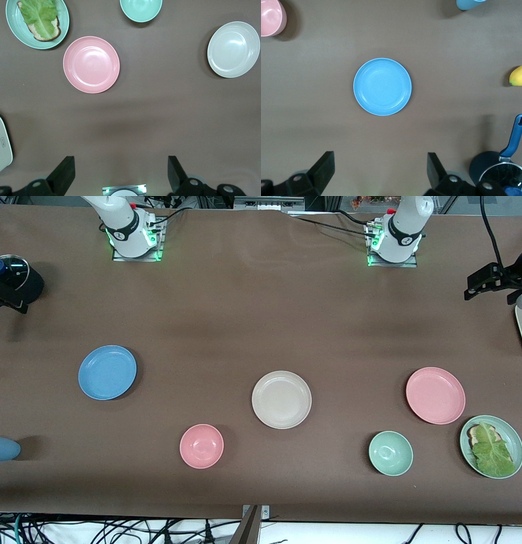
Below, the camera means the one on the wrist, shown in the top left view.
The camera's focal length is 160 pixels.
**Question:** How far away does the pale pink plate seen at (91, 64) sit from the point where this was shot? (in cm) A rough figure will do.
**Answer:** 58 centimetres

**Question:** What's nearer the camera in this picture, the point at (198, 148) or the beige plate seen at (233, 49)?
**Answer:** the beige plate seen at (233, 49)

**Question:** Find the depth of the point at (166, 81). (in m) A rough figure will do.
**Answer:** 0.60 metres

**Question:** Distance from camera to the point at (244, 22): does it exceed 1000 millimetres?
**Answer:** nope

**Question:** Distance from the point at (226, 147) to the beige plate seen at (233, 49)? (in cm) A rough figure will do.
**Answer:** 40 centimetres

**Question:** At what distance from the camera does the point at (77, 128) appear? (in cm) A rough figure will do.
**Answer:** 63 centimetres

